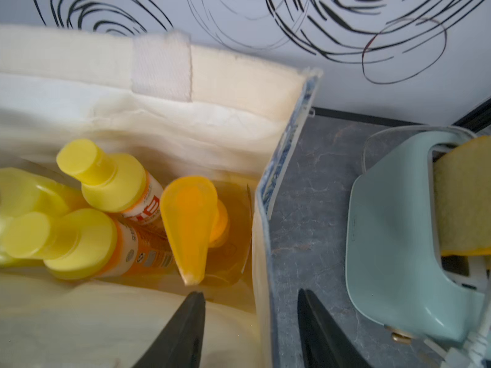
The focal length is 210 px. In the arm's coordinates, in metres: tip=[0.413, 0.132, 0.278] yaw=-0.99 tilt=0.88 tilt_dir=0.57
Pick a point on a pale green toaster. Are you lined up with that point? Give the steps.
Pale green toaster: at (389, 239)
Spot straight below the gripper: (251, 300)
Gap right in the image: about 0.170 m
Gap up in the image: about 0.053 m
Image right, in the arm's axes = (cos(yaw), sin(yaw)) = (cos(-0.99), sin(-0.99)) = (0.549, -0.836)
Image up, in the arm's axes = (-sin(yaw), cos(yaw)) = (0.836, 0.549)
Move = gap right * image right + gap up * image up = 0.170 * (0.549, -0.836) + 0.053 * (0.836, 0.549) = (0.138, -0.113) m
New position = tip + move = (0.413, 0.132) + (0.138, -0.113) = (0.551, 0.019) m
Distance to move = sqrt(0.138^2 + (-0.113)^2) = 0.178 m
Lined up (within 0.02 m)? 0.178 >= 0.02, so no
